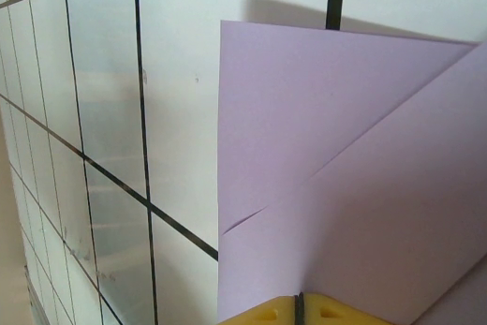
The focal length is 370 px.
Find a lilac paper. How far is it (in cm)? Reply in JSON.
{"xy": [379, 232], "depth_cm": 7.5}
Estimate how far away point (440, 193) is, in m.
0.064
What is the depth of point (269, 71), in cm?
9.0
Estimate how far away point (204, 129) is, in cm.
11.9
